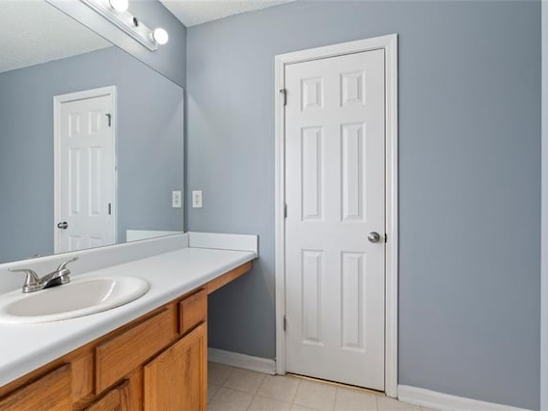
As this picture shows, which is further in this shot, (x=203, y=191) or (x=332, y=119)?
(x=203, y=191)

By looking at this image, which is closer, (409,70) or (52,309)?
(52,309)

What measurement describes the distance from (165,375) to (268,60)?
5.98 feet

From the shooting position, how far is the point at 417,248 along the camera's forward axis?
5.11 ft

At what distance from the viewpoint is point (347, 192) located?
1.67m

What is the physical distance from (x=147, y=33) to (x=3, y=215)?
50.2 inches

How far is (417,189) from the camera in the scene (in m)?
1.55

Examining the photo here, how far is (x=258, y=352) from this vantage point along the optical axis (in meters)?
1.87

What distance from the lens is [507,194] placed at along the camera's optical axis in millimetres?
1424

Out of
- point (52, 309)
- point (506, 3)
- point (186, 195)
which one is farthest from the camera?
point (186, 195)

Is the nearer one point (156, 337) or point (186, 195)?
point (156, 337)

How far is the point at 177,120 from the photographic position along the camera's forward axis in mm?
1969

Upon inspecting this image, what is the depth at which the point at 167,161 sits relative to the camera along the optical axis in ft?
6.19

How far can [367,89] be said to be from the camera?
1.62m

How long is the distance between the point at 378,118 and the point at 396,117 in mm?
91

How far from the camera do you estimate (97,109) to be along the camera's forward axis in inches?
55.2

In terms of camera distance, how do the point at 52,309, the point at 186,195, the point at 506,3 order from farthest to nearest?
the point at 186,195 → the point at 506,3 → the point at 52,309

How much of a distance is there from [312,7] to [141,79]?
3.77 ft

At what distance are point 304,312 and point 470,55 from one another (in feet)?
5.62

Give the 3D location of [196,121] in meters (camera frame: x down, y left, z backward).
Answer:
(-0.62, 0.57, -2.01)

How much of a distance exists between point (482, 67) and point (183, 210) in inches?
78.5

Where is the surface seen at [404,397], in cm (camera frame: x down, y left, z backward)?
(108, -74, -157)

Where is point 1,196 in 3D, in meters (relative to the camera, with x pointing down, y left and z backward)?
(-0.04, 1.04, -1.03)
